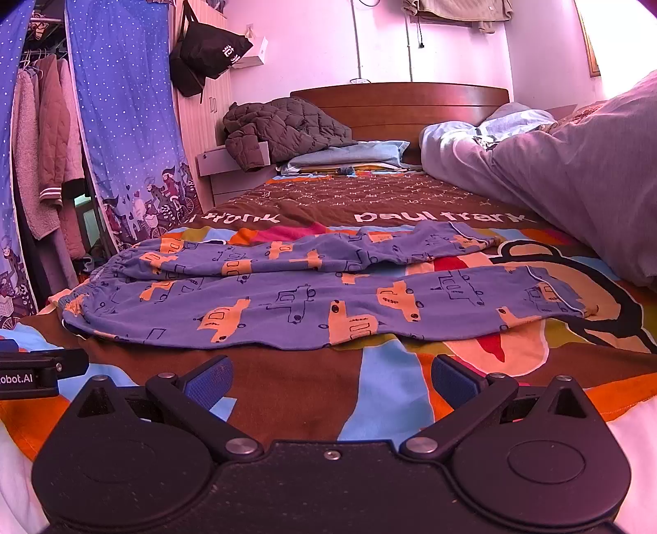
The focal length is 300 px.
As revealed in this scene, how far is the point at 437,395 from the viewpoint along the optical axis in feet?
0.55

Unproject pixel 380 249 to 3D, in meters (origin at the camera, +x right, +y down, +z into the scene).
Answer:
(0.072, -0.050, 0.453)

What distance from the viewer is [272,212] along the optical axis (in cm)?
76.7

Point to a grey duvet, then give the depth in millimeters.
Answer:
[575, 173], 353 millimeters

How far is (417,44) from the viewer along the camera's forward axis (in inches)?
61.62

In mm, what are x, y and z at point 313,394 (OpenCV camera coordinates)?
(-12, 71, 188)

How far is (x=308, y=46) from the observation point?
5.450ft

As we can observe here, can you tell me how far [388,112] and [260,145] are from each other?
86.8 cm

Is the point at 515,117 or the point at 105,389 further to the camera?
the point at 515,117

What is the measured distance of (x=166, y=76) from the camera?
1040 millimetres

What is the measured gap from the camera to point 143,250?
0.43 meters

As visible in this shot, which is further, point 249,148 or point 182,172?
point 249,148

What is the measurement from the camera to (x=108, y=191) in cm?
83.4

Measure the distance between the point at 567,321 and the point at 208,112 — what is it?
198.4cm

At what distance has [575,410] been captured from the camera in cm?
6.1

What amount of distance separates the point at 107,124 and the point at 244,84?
4.424 ft

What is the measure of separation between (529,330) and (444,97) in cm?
195.1

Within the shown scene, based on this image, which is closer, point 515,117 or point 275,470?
point 275,470
